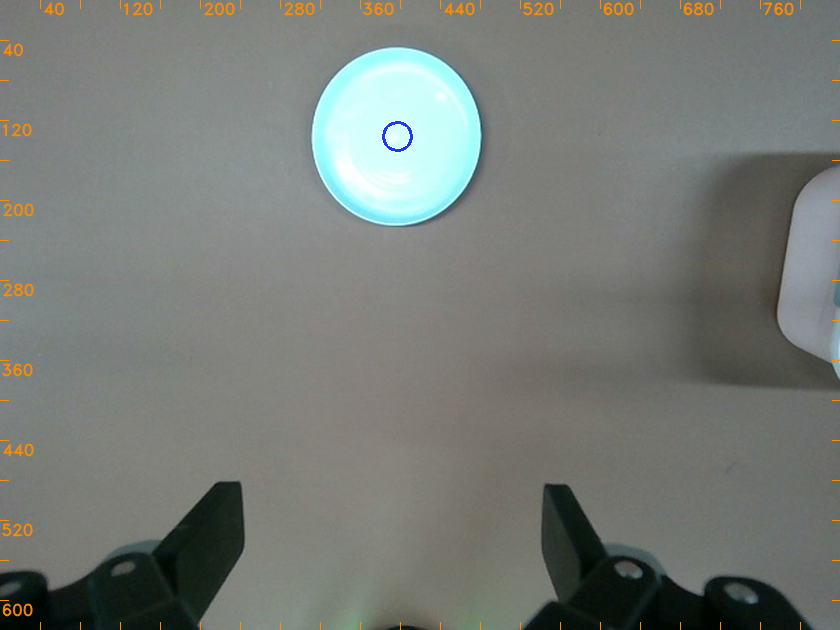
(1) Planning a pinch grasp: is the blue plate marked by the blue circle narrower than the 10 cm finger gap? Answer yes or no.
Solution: no
